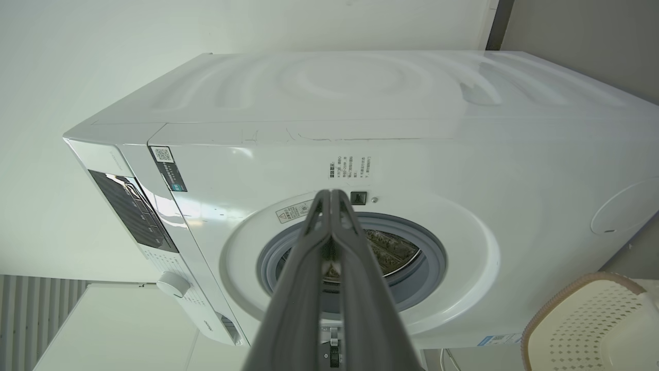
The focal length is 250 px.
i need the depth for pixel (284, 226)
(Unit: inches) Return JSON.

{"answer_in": 15.3}

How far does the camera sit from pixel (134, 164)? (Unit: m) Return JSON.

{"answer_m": 0.300}

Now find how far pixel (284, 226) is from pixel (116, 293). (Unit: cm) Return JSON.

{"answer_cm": 164.3}

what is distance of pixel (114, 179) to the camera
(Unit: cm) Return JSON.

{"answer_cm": 32.3}

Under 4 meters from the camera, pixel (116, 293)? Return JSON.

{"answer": true}

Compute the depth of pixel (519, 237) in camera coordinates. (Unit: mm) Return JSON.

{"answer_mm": 375}

